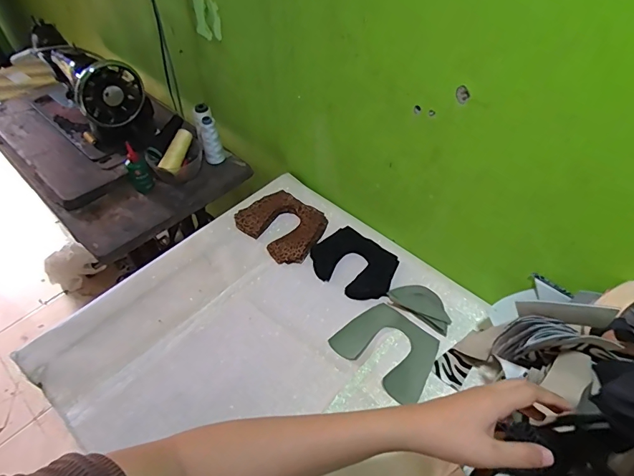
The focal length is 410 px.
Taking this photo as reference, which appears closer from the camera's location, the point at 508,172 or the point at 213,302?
the point at 508,172

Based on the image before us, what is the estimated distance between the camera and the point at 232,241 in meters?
0.80

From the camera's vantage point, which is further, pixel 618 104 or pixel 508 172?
pixel 508 172

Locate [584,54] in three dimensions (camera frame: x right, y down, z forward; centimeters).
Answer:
(28.1, -19.2, 42.5)

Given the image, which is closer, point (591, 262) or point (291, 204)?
point (591, 262)

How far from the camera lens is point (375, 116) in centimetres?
65.3

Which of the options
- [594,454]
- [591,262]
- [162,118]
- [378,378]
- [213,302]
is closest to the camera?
[594,454]

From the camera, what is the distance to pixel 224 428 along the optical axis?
338mm

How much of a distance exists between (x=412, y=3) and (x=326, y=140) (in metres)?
0.29

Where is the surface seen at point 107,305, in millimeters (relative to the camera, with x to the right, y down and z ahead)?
(-367, 119, 711)

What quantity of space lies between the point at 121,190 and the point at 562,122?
845 mm

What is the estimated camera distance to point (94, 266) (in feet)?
5.00

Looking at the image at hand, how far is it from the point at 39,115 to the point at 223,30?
23.69 inches

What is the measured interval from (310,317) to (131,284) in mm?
331

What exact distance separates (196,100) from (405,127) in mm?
622

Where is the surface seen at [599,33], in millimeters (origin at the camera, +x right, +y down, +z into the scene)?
(283, -205, 406)

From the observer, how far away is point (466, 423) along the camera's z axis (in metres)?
0.34

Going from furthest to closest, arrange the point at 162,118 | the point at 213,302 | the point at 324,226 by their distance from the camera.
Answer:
1. the point at 162,118
2. the point at 324,226
3. the point at 213,302

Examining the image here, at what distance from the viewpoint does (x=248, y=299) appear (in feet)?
2.39

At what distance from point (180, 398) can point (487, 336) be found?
1.566 feet

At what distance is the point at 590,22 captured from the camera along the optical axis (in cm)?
40.6

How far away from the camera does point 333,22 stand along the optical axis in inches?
24.39

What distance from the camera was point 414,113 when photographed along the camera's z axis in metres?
0.60
